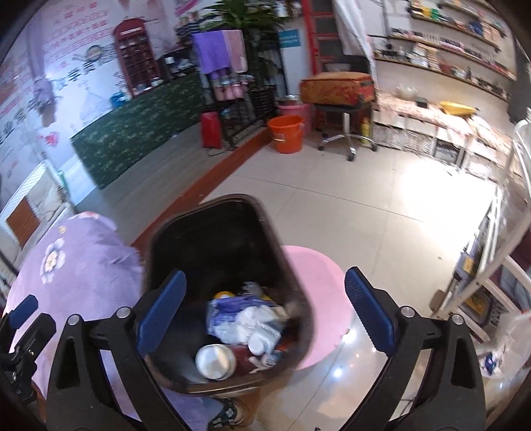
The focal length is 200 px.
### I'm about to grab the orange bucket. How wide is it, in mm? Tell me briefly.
The orange bucket has a width of 257mm.

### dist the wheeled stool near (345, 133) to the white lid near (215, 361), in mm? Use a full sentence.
Taking depth into account, the wheeled stool and the white lid are 1653mm apart.

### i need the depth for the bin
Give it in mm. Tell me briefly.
The bin is at a depth of 374mm.

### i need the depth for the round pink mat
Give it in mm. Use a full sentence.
Measured from the camera, the round pink mat is 506mm away.

